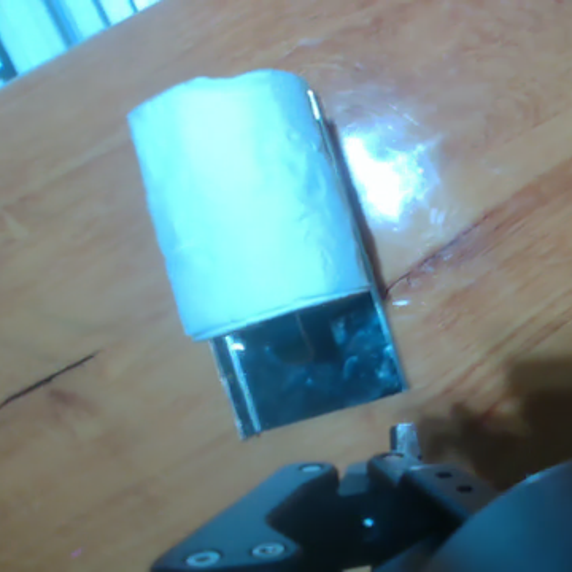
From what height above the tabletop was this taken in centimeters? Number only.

42.4

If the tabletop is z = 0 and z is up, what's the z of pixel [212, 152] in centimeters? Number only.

11.1

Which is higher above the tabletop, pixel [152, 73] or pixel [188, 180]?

pixel [188, 180]

